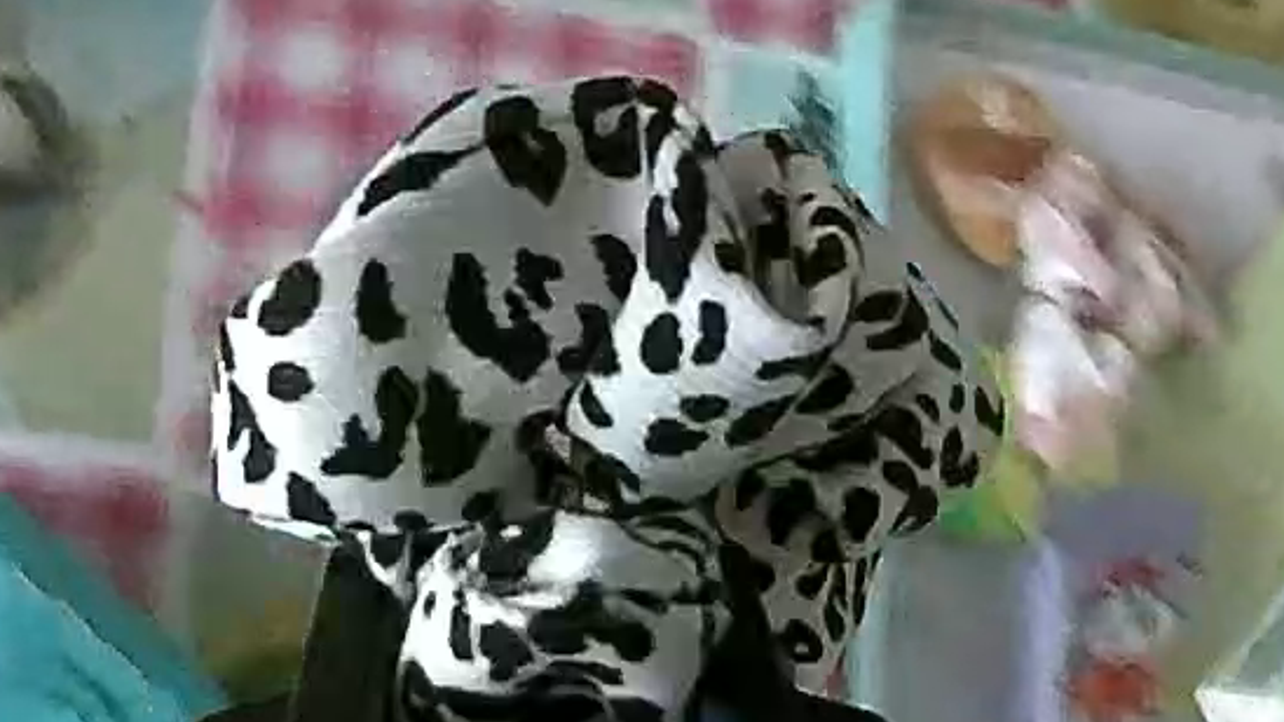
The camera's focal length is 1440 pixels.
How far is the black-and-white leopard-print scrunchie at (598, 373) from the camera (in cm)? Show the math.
Physical size ≈ 4.0 cm
Edge pixels: (344, 206), (734, 606)
Size in the image = √((734 - 344)² + (606 - 206)²) = 559 px
Distance from the camera = focal length · physical size / size in the image = 1440 · 4.0 / 559 = 10.3 cm
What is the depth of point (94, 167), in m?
0.319
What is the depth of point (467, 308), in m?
0.099
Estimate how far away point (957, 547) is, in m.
0.352
